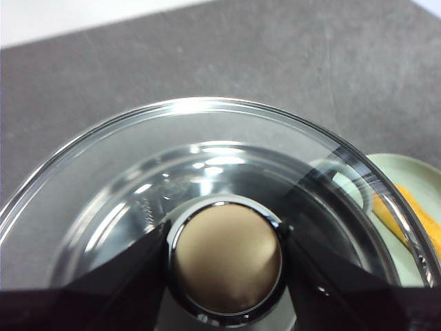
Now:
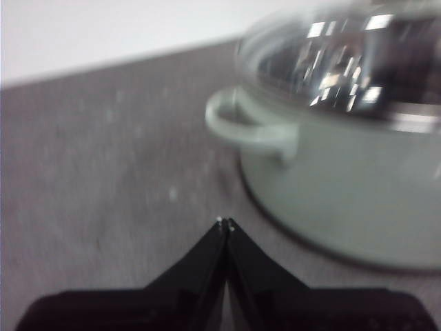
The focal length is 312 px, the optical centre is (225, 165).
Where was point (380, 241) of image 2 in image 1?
out of view
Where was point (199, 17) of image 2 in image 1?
[39, 14]
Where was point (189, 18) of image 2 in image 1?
[25, 16]
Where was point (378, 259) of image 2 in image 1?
out of view
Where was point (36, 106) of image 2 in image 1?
out of view
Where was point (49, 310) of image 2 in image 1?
on the gripper
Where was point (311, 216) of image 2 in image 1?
out of view
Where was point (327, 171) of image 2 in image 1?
out of view
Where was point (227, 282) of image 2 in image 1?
on the gripper
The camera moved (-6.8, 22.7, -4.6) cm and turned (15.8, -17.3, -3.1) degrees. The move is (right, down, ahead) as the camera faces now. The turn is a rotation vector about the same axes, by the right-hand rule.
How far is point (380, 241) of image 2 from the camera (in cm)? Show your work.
In image 1: out of view, so can't triangulate
Depth by eye ~ 20.1 cm
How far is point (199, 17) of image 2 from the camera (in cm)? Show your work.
In image 1: (39, 14)
Lens distortion: small
Corrected for the turn = (39, 14) rotated by (-15.8, 17.3, 3.1) degrees = (165, 115)
Shift in y = 115 - 17 = 98 px
Pixels from centre = 115 - 165 = -50 px
Depth = (focal length * move down - pixels from centre * move ahead) / shift = (312 * 22.7 - (-50) * (-4.6)) / 98 = (7082.4 - 230) / 98 = 6852.4 / 98 = 69.9 cm
